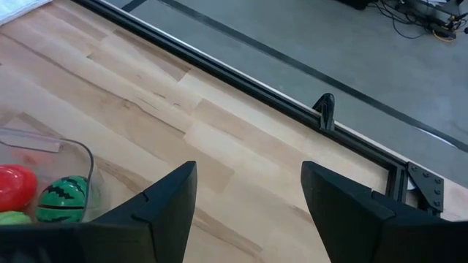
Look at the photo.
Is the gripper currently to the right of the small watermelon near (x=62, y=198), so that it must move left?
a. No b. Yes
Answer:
b
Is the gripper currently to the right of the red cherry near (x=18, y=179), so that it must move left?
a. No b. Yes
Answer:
b
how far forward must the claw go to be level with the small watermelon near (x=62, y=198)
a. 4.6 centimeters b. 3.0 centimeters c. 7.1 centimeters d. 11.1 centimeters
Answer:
d
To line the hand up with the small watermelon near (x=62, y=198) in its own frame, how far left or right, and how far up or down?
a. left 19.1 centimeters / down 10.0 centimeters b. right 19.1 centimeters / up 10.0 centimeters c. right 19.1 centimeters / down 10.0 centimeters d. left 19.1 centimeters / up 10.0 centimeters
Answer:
a
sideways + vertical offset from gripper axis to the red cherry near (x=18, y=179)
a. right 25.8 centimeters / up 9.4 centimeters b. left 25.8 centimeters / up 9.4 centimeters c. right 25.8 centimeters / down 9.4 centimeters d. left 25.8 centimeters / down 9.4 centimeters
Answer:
d
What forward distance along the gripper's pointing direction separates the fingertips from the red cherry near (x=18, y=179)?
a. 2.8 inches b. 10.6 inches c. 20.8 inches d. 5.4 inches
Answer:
d
